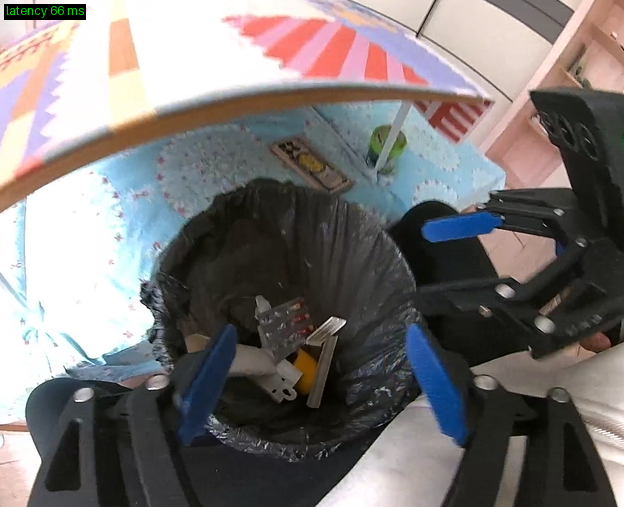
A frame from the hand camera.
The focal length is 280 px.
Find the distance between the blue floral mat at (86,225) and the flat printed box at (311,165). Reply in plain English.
Going straight from the blue floral mat at (86,225) to the flat printed box at (311,165) covers 40.6 centimeters.
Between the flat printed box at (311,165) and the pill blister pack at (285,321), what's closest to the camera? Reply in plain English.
In the comparison between the flat printed box at (311,165) and the pill blister pack at (285,321), the closer to the camera is the pill blister pack.
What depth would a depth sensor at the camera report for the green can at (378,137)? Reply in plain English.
The camera is separated from the green can at (378,137) by 51.1 centimeters.
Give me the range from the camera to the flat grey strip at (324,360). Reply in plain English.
Along the camera's viewing axis, the flat grey strip at (324,360) is 32.2 centimeters out.
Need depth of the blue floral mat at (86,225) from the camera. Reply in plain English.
The camera is separated from the blue floral mat at (86,225) by 32.8 centimeters.
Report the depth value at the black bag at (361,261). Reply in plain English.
Measured from the camera, the black bag at (361,261) is 29.3 centimeters away.
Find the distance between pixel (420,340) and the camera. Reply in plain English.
The estimated depth of pixel (420,340) from the camera is 9.8 centimeters.
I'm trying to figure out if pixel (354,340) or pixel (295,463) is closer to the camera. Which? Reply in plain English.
Out of pixel (354,340) and pixel (295,463), closest to the camera is pixel (295,463).
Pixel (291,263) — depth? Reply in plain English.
From where the picture was taken, pixel (291,263) is about 32.6 centimeters away.
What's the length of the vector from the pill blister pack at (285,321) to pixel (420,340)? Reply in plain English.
Straight-line distance, the pill blister pack at (285,321) to pixel (420,340): 25.4 centimeters.
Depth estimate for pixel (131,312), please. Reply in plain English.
Pixel (131,312) lies at roughly 31.1 centimeters from the camera.
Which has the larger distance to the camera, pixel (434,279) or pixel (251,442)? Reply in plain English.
Of pixel (434,279) and pixel (251,442), the one sitting further away is pixel (434,279).
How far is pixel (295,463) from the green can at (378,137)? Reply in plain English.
The real-world distance between pixel (295,463) and the green can at (378,137) is approximately 53.7 centimeters.
